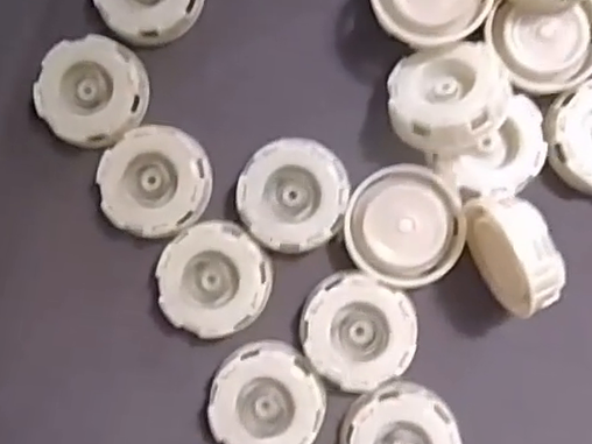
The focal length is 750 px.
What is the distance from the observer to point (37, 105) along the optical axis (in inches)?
17.22

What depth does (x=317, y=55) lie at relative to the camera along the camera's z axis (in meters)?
0.45

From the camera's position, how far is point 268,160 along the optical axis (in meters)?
0.42

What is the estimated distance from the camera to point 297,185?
430 mm

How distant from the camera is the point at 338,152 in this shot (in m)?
0.45

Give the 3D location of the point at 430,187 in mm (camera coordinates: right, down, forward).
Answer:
(75, -20, 423)

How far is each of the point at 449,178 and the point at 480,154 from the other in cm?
2.4

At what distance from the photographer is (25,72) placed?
442 millimetres

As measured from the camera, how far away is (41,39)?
17.45 inches

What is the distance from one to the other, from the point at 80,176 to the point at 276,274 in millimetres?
132

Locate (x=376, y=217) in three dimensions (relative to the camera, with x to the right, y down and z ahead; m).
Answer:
(0.045, -0.003, 0.422)

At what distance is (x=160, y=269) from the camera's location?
1.412ft

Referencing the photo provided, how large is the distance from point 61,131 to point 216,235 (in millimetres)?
111

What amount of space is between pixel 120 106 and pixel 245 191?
0.295ft

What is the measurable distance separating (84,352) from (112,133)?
13.4cm

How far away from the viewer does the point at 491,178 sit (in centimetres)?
41.9

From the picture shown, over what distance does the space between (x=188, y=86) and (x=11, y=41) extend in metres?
0.11

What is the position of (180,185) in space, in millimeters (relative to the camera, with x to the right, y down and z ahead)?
(-66, -21, 427)
